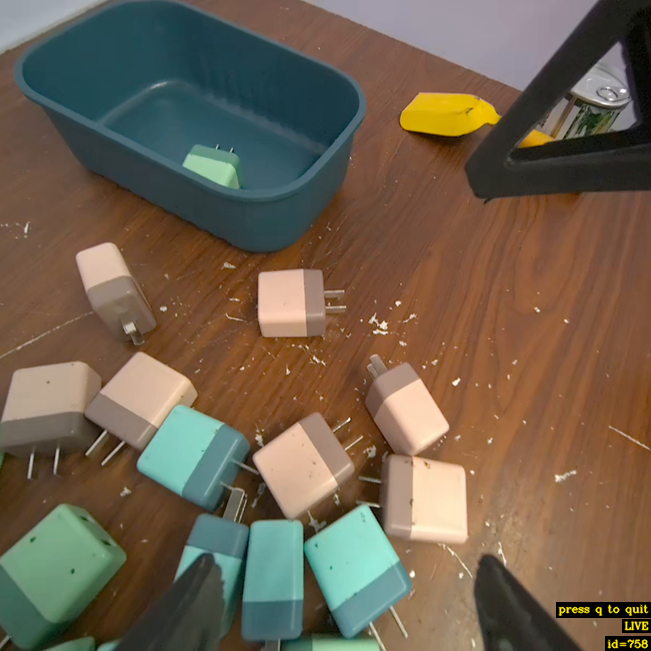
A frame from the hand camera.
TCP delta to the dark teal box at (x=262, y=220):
5.6 cm to the left; 5.0 cm up; 20.5 cm forward
